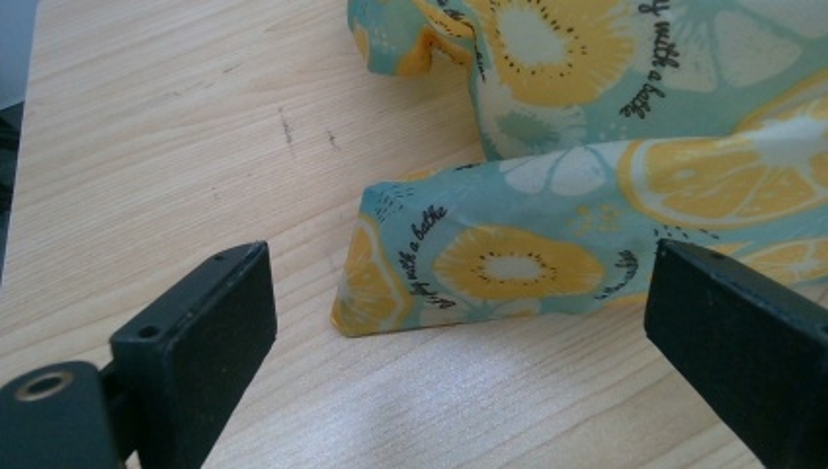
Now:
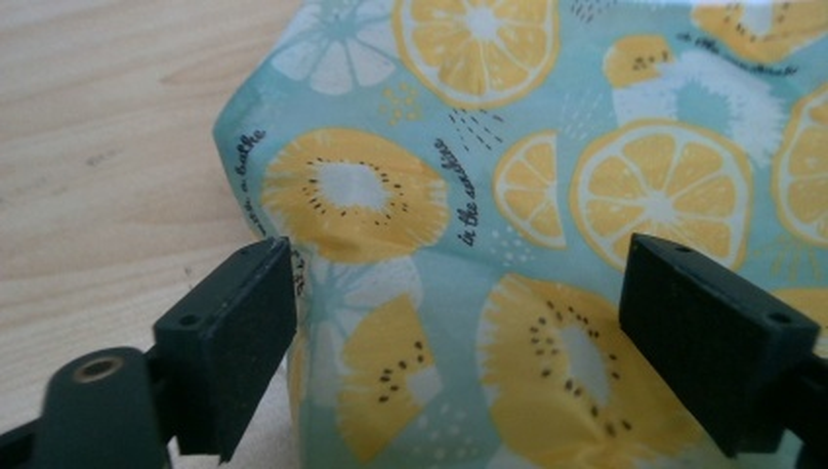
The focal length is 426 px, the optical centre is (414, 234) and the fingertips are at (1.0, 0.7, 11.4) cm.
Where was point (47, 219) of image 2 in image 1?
[202, 98]
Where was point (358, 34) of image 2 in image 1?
out of view
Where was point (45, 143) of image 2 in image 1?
[202, 67]
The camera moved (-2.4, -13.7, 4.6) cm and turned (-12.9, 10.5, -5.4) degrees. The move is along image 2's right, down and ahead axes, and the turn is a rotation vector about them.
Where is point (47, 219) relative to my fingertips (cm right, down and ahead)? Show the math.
In image 1: (202, 98)
Lens distortion: small
Without the rotation = (202, 98) rotated by (12.9, -10.5, 5.4) degrees = (81, -75)
Disparity in y = -75 - 219 = -294 px
Pixels from centre = -75 - 234 = -309 px
Depth = (focal length * move down - pixels from centre * move ahead) / disparity = (426 * (-13.7) - (-309) * 4.6) / (-294) = (-5836.2 - (-1421.4)) / (-294) = -4414.8 / (-294) = 15.0 cm
Right of the camera: about -13.1 cm
Down from the camera: about -0.5 cm
From the fingertips = (right, down, depth) - fingertips = (-13.1, -0.5, 15.0) - (1.0, 0.7, 11.4) = (-14.1, -1.2, 3.6) cm
Between the fingers? no
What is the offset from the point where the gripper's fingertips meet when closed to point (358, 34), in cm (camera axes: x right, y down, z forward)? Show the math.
In image 1: out of view, so can't triangulate
Estimated depth: about 11.3 cm
Right of the camera = (x - centre x) * depth / focal length = (358 - 414) * 11.3 / 426 = -1.5 cm
Down from the camera = (y - centre y) * depth / focal length = (34 - 234) * 11.3 / 426 = -5.3 cm
From the fingertips = (right, down, depth) - fingertips = (-1.5, -5.3, 11.3) - (1.0, 0.7, 11.4) = (-2.5, -6.0, -0.1) cm
Between the fingers? no
